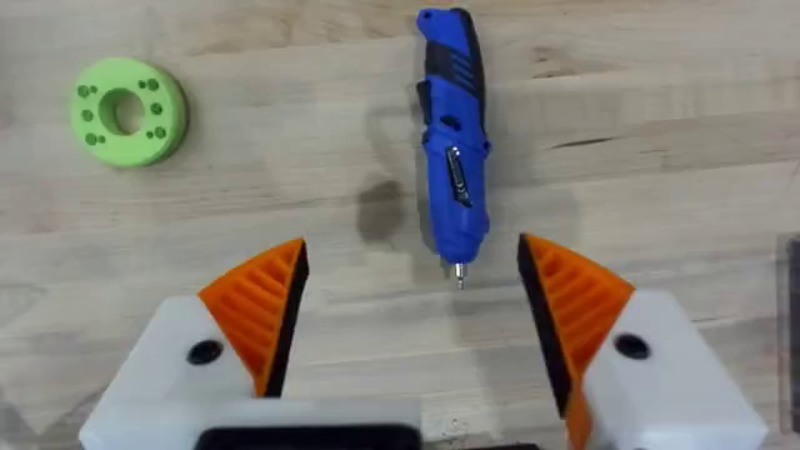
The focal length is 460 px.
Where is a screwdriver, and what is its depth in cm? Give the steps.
Position in the image: (451, 138)
Edges: (423, 148), (489, 144)
Span in the image = √((489 - 423)² + (148 - 144)²) = 66 px
Real span ≈ 5.3 cm
Distance from the camera = focal length · real span / span in the image = 460 · 5.3 / 66 = 36.9 cm
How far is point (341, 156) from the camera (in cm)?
39.8
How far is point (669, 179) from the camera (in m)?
0.402
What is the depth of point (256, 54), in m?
0.386
